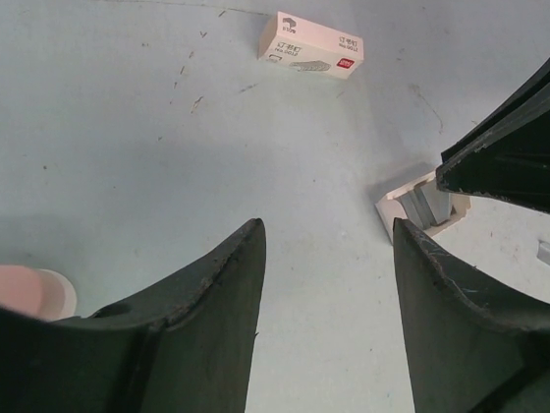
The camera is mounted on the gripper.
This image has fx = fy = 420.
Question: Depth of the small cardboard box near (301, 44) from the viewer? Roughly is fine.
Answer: 0.23 m

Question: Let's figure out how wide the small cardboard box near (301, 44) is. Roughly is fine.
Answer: 0.03 m

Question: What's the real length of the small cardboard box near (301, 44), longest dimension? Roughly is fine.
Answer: 0.06 m

